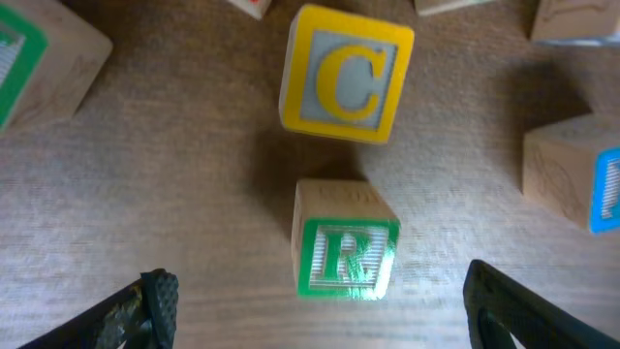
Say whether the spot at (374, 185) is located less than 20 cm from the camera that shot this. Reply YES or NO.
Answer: YES
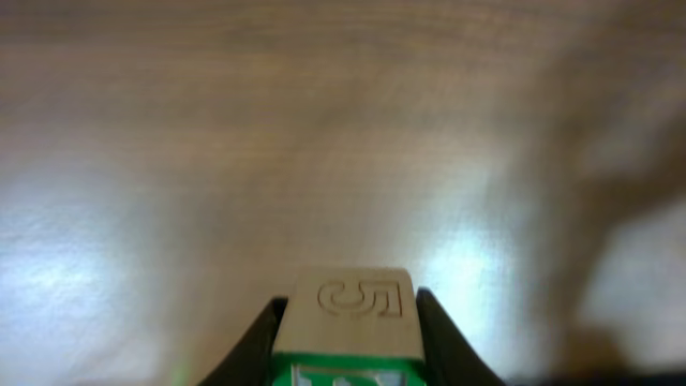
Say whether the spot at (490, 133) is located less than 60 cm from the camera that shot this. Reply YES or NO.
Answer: YES
